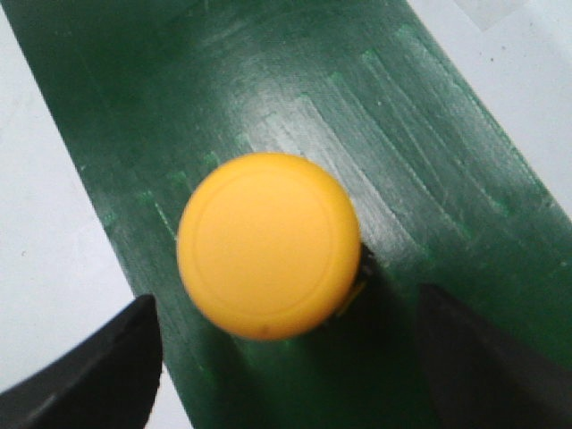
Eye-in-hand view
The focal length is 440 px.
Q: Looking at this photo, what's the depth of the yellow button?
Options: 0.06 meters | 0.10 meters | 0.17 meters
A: 0.10 meters
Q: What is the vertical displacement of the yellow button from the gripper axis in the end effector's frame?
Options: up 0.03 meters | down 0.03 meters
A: up 0.03 meters
